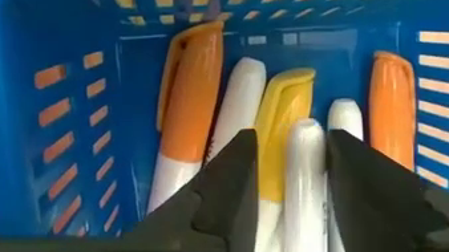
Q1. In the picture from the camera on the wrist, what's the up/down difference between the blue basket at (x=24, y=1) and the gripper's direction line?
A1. up 42 mm

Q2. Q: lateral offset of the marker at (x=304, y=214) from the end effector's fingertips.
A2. right 3 mm

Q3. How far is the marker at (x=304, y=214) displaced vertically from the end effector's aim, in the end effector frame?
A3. down 16 mm

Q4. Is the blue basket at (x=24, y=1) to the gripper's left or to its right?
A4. left

